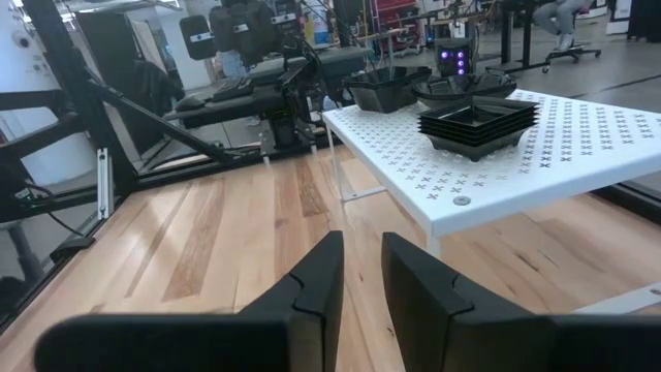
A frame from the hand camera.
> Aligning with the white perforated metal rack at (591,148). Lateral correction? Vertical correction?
To point right at the white perforated metal rack, I need to shift 16.8 cm right and 0.2 cm up.
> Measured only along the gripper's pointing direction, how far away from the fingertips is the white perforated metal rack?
Looking down the gripper's axis, the fingertips are behind the white perforated metal rack by 12.7 cm.
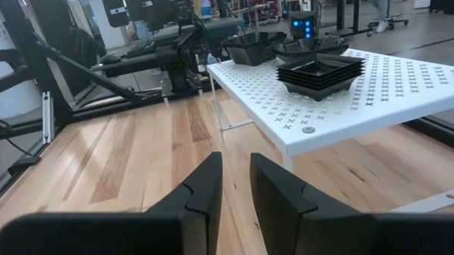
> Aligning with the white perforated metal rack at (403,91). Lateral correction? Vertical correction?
To point right at the white perforated metal rack, I need to shift 16.8 cm right and 0.2 cm up.
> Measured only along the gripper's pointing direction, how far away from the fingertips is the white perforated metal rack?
Looking down the gripper's axis, the fingertips are behind the white perforated metal rack by 12.7 cm.
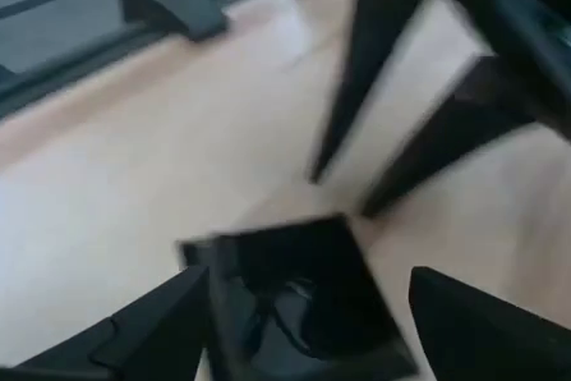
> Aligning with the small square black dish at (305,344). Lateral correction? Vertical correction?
To point right at the small square black dish, I need to shift 0.1 cm left and 2.3 cm down.
